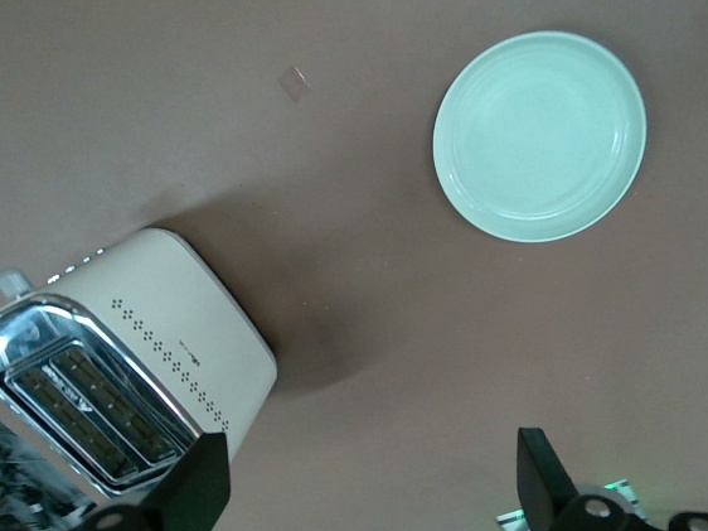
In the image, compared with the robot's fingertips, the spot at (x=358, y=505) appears lower.
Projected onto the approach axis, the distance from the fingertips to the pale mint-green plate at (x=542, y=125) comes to 0.330 metres.
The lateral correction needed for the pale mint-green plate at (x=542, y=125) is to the right.
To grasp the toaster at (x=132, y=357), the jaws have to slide left.
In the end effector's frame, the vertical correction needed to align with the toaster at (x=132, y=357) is 0.051 metres down.
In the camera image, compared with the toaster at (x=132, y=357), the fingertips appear lower.
